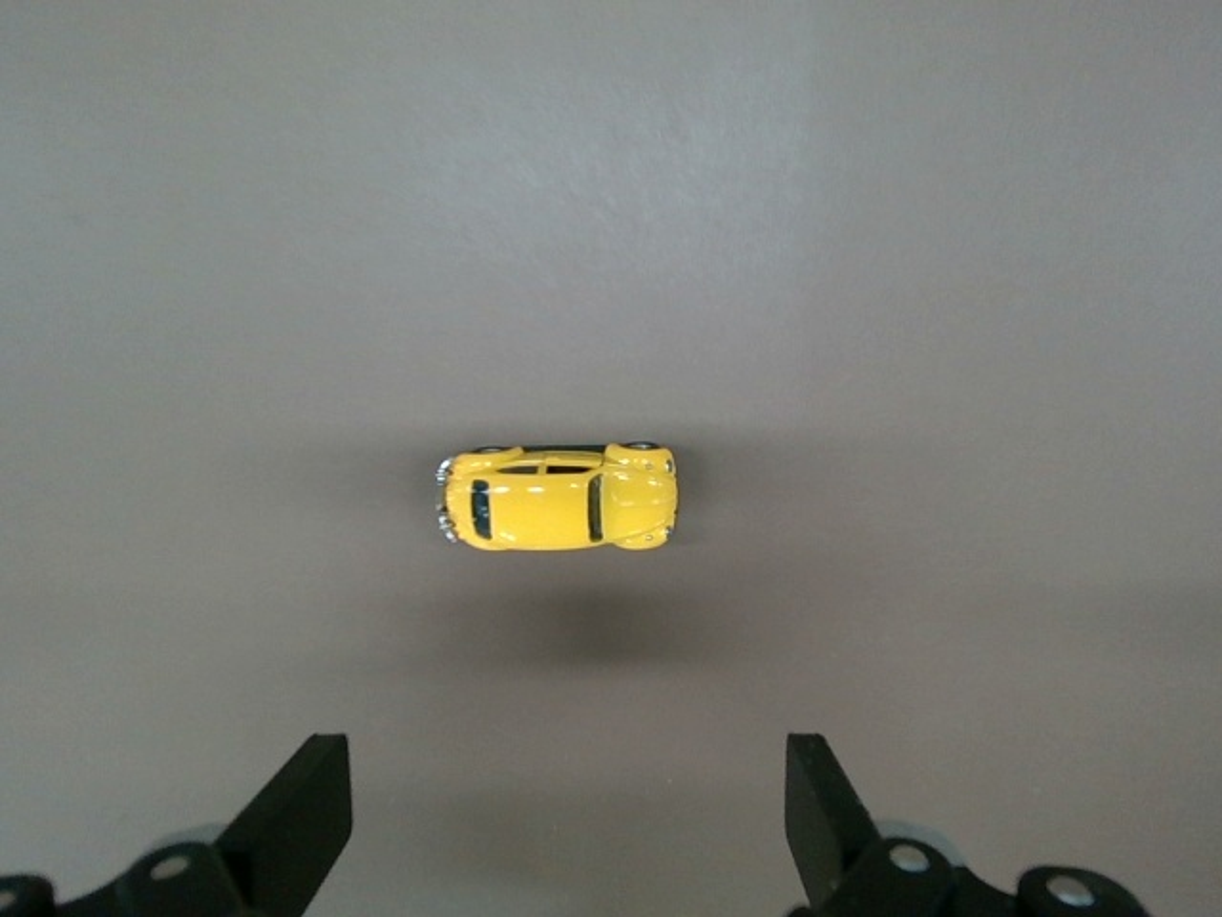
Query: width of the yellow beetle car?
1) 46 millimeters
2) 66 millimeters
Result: 1
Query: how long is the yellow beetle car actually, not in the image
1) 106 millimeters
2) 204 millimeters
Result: 1
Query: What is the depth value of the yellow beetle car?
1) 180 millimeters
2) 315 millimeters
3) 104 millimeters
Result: 2
